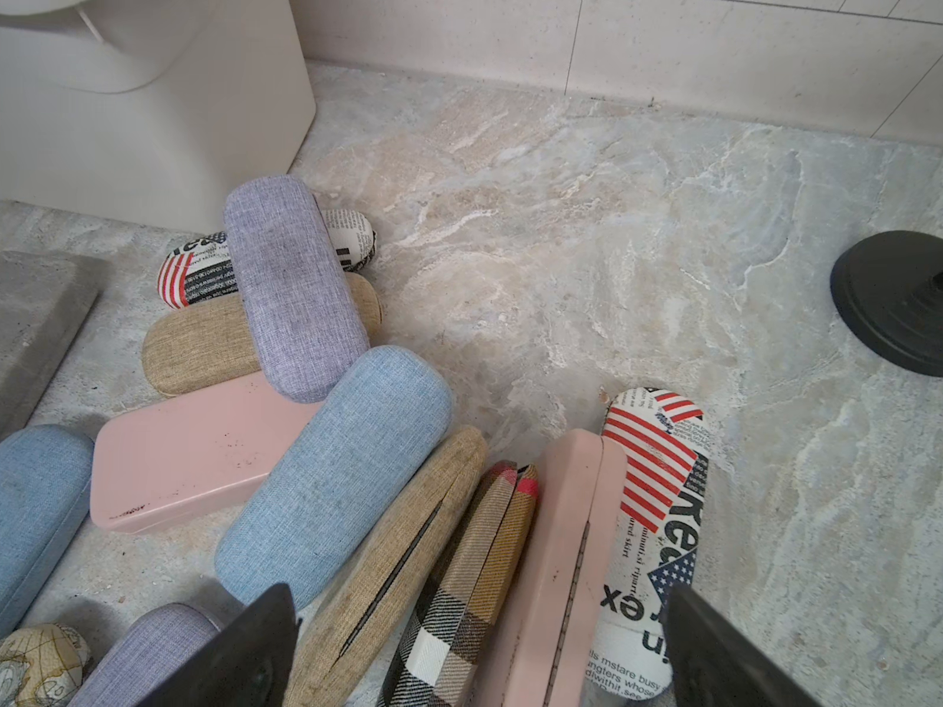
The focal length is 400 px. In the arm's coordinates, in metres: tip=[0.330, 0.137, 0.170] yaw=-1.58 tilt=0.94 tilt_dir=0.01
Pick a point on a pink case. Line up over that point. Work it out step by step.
Pink case: at (562, 551)
Where the gripper would land: (481, 598)
Error right in the image ≈ 0.037 m
Error up in the image ≈ 0.017 m
Image right, in the arm's axes = (cos(yaw), sin(yaw)) = (cos(-1.58), sin(-1.58)) = (-0.009, -1.000)
Image up, in the arm's axes = (-sin(yaw), cos(yaw)) = (1.000, -0.009)
Move = error right × image right + error up × image up = 0.037 × (-0.009, -1.000) + 0.017 × (1.000, -0.009) = (0.017, -0.037) m
New position = tip + move = (0.330, 0.137) + (0.017, -0.037) = (0.347, 0.100) m
Distance to move = √(0.017² + (-0.037)²) = 0.041 m
Lined up before moving (within 0.02 m)? 0.041 ≥ 0.02, so no
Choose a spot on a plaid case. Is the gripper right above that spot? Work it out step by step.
Plaid case: at (463, 582)
Where the gripper would land: (481, 598)
Error right in the image ≈ -0.008 m
Error up in the image ≈ 0.006 m
Image right, in the arm's axes = (cos(yaw), sin(yaw)) = (cos(-1.58), sin(-1.58)) = (-0.009, -1.000)
Image up, in the arm's axes = (-sin(yaw), cos(yaw)) = (1.000, -0.009)
Move = error right × image right + error up × image up = -0.008 × (-0.009, -1.000) + 0.006 × (1.000, -0.009) = (0.006, 0.008) m
New position = tip + move = (0.330, 0.137) + (0.006, 0.008) = (0.336, 0.145) m
Distance to move = √(0.006² + 0.008²) = 0.010 m
Lined up (within 0.02 m)? 0.010 < 0.02, so yes
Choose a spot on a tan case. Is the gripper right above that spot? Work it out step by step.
Tan case: at (391, 551)
Where the gripper would land: (481, 598)
Error right in the image ≈ -0.043 m
Error up in the image ≈ 0.019 m
Image right, in the arm's axes = (cos(yaw), sin(yaw)) = (cos(-1.58), sin(-1.58)) = (-0.009, -1.000)
Image up, in the arm's axes = (-sin(yaw), cos(yaw)) = (1.000, -0.009)
Move = error right × image right + error up × image up = -0.043 × (-0.009, -1.000) + 0.019 × (1.000, -0.009) = (0.019, 0.043) m
New position = tip + move = (0.330, 0.137) + (0.019, 0.043) = (0.349, 0.180) m
Distance to move = √(0.019² + 0.043²) = 0.047 m
Lined up (within 0.02 m)? 0.047 ≥ 0.02, so no
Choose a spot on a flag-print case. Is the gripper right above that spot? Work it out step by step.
Flag-print case: at (653, 489)
Where the gripper would land: (481, 598)
Error right in the image ≈ 0.097 m
Error up in the image ≈ 0.051 m
Image right, in the arm's axes = (cos(yaw), sin(yaw)) = (cos(-1.58), sin(-1.58)) = (-0.009, -1.000)
Image up, in the arm's axes = (-sin(yaw), cos(yaw)) = (1.000, -0.009)
Move = error right × image right + error up × image up = 0.097 × (-0.009, -1.000) + 0.051 × (1.000, -0.009) = (0.050, -0.097) m
New position = tip + move = (0.330, 0.137) + (0.050, -0.097) = (0.380, 0.040) m
Distance to move = √(0.050² + (-0.097)²) = 0.109 m
Lined up (within 0.02 m)? 0.109 ≥ 0.02, so no
